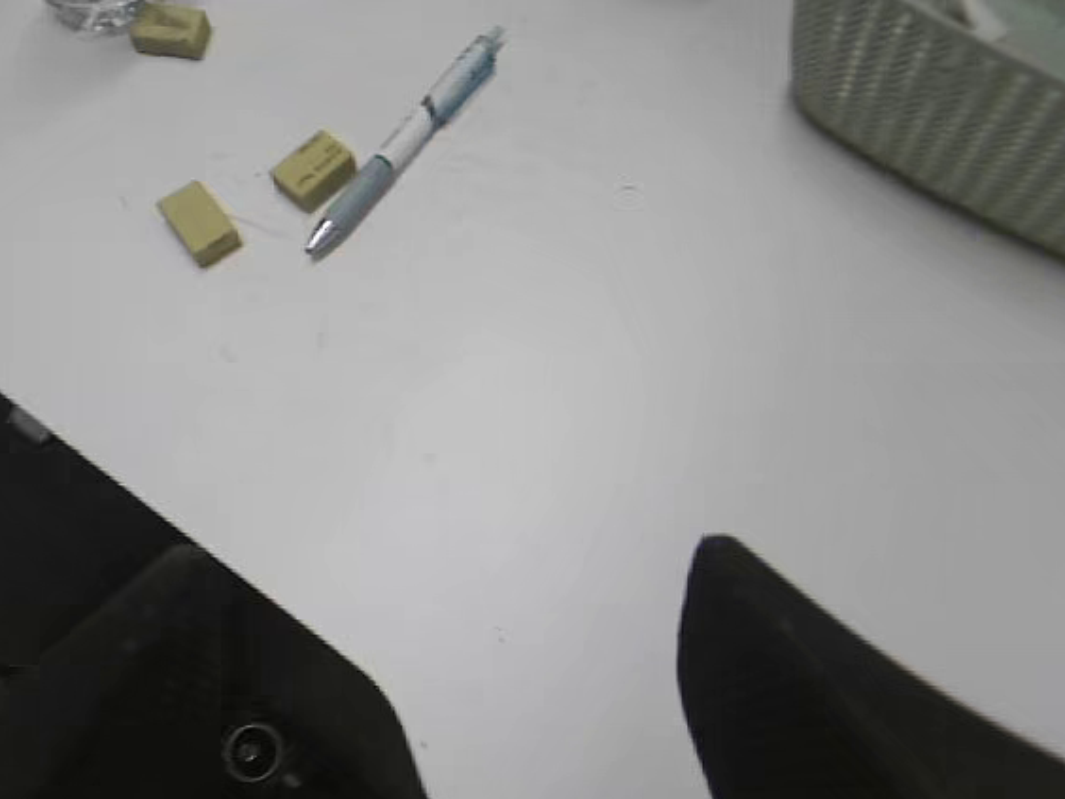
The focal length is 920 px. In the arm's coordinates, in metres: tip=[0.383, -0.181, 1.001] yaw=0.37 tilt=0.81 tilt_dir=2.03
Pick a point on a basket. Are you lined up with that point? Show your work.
Basket: at (950, 99)
Spot straight below the gripper: (504, 724)
Gap right in the picture: about 0.169 m
Gap up in the picture: about 0.208 m
Picture right, in the arm's axes = (cos(yaw), sin(yaw)) = (cos(0.37), sin(0.37)) = (0.932, 0.362)
Picture up, in the arm's axes = (-sin(yaw), cos(yaw)) = (-0.362, 0.932)
Move = gap right * picture right + gap up * picture up = 0.169 * (0.932, 0.362) + 0.208 * (-0.362, 0.932) = (0.082, 0.255) m
Goal = tip + move = (0.383, -0.181) + (0.082, 0.255) = (0.465, 0.074) m
Distance to move = sqrt(0.082^2 + 0.255^2) = 0.268 m
Lined up (within 0.02 m)? 0.268 >= 0.02, so no
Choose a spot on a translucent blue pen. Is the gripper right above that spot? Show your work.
Translucent blue pen: at (473, 67)
Spot straight below the gripper: (504, 724)
Gap right in the picture: about -0.005 m
Gap up in the picture: about 0.285 m
Picture right, in the arm's axes = (cos(yaw), sin(yaw)) = (cos(0.37), sin(0.37)) = (0.932, 0.362)
Picture up, in the arm's axes = (-sin(yaw), cos(yaw)) = (-0.362, 0.932)
Move = gap right * picture right + gap up * picture up = -0.005 * (0.932, 0.362) + 0.285 * (-0.362, 0.932) = (-0.108, 0.264) m
Goal = tip + move = (0.383, -0.181) + (-0.108, 0.264) = (0.275, 0.083) m
Distance to move = sqrt((-0.108)^2 + 0.264^2) = 0.285 m
Lined up (within 0.02 m)? 0.285 >= 0.02, so no
